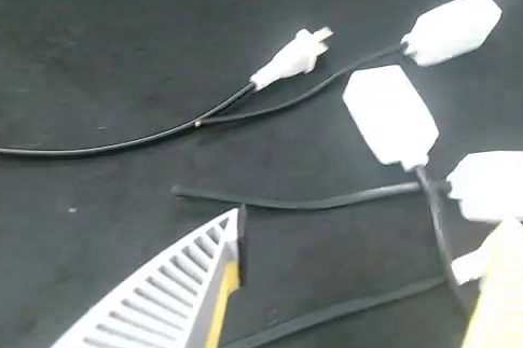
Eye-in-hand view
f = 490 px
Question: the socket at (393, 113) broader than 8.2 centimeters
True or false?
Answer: false

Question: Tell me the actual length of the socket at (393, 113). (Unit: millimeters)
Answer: close to 55 millimeters

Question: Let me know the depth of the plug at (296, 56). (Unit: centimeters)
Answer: 24.4 centimeters.

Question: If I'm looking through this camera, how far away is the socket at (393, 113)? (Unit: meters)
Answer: Its depth is about 0.233 meters.

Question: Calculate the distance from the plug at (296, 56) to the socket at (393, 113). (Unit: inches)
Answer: Around 2.2 inches, point to point.

